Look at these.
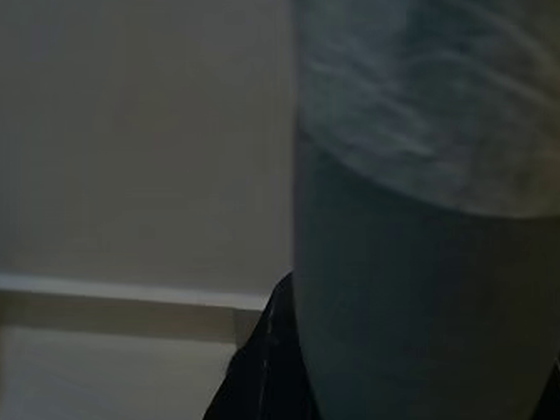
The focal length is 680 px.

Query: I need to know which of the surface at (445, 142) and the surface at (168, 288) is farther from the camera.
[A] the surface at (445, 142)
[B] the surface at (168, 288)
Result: B
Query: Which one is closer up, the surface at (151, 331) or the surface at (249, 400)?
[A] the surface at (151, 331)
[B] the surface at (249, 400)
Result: B
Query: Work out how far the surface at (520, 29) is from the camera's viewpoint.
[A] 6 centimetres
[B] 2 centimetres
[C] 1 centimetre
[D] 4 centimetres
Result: A
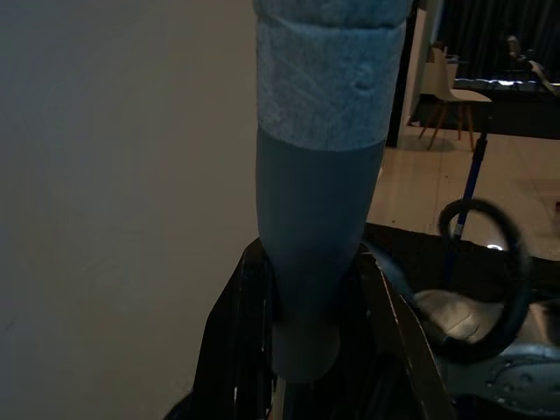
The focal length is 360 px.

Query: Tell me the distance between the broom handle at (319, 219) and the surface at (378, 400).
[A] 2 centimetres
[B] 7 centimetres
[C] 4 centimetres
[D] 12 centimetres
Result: C
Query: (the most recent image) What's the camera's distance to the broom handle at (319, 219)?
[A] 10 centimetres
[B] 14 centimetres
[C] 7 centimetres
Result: C
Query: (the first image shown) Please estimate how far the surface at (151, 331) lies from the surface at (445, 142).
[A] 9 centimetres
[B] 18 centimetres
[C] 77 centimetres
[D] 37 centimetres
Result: C
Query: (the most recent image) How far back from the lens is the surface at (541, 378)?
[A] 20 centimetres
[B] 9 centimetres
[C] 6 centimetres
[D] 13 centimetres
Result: A
